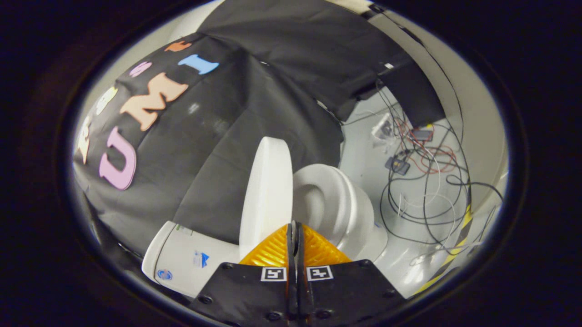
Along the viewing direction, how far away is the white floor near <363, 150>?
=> 0.804 meters
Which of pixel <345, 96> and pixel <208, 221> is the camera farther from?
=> pixel <345, 96>
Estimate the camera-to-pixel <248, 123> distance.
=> 0.766 meters
